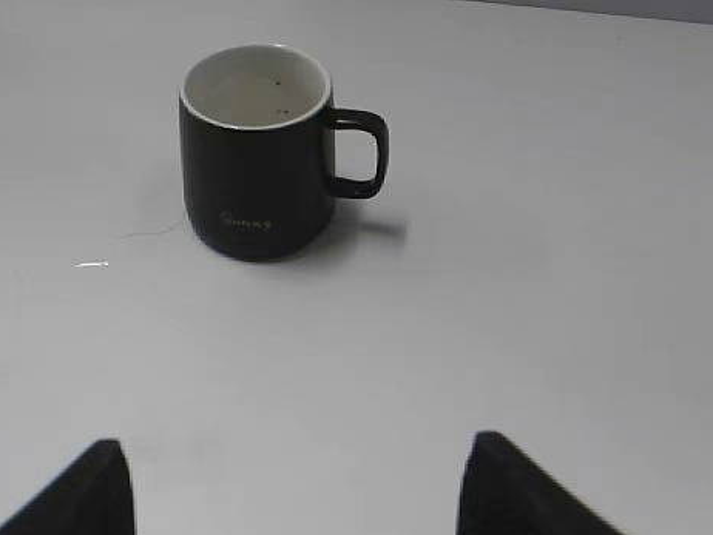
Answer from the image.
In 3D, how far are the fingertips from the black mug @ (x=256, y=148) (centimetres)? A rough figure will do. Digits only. 28
